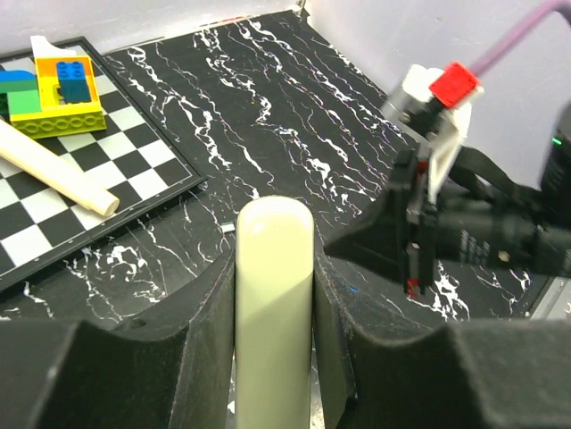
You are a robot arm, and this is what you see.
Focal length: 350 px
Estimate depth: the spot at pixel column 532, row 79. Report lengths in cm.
53.5 cm
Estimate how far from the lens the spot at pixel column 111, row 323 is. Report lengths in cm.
36.6 cm
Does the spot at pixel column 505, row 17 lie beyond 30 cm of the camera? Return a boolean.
true
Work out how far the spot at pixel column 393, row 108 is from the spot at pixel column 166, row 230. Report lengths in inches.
12.5 in
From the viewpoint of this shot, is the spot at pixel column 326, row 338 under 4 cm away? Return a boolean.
false
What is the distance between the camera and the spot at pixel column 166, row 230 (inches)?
17.1 in
